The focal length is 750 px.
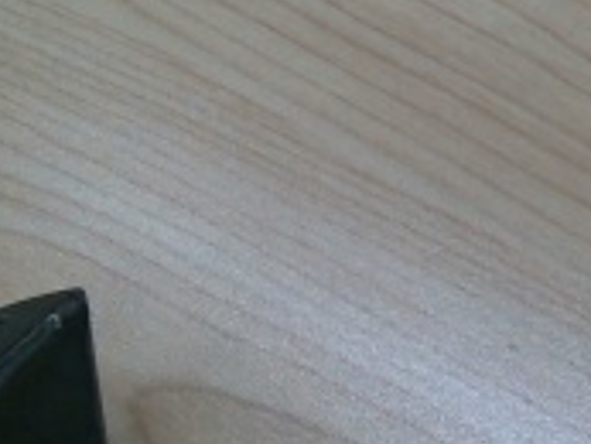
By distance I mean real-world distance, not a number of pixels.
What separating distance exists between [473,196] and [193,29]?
58 millimetres

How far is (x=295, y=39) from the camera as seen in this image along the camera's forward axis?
13.2 cm

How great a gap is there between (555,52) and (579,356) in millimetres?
55

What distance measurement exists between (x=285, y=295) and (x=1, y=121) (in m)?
0.057

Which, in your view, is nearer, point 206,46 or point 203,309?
point 203,309

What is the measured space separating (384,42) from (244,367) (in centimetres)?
6.2

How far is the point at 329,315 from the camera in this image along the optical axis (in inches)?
4.19

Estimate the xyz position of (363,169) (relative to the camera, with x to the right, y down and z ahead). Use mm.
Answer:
(11, -8, 118)

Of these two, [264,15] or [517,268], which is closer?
[517,268]

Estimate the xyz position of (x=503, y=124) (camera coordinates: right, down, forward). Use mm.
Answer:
(34, -16, 119)

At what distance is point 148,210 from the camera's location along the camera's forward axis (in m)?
0.118

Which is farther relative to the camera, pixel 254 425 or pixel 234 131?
pixel 234 131

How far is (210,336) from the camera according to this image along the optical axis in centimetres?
10.7

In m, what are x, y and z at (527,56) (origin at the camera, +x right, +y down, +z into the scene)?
(0.040, -0.028, 0.125)

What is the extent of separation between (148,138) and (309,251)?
34 mm

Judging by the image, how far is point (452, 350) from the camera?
0.102 metres

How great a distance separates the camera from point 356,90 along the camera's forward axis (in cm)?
12.5

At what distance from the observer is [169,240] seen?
0.115 m

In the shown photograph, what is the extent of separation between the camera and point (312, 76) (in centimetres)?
12.8

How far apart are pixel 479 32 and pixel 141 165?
0.202 feet

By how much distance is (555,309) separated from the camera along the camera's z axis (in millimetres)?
102
